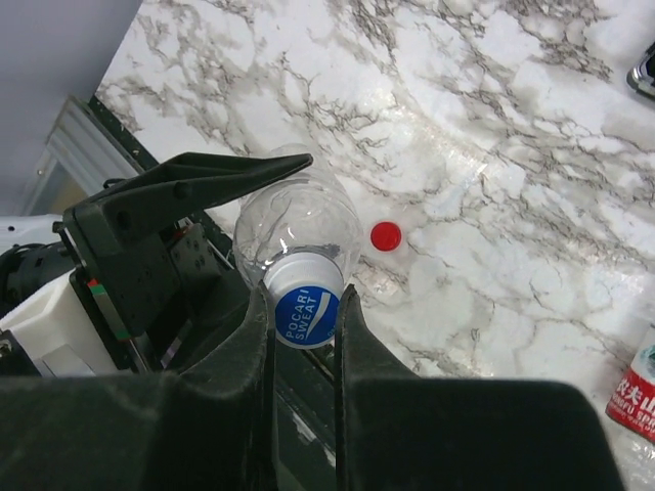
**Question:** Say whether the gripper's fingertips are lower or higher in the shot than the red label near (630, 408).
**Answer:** Higher.

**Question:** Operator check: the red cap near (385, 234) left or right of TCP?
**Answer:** Right.

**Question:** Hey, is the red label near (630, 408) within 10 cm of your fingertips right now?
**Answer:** No.

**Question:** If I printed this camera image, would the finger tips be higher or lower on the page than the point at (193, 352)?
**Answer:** Higher.

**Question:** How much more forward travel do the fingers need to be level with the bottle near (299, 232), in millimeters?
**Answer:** 36 mm.

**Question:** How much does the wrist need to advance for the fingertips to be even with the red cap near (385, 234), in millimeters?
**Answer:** 205 mm.

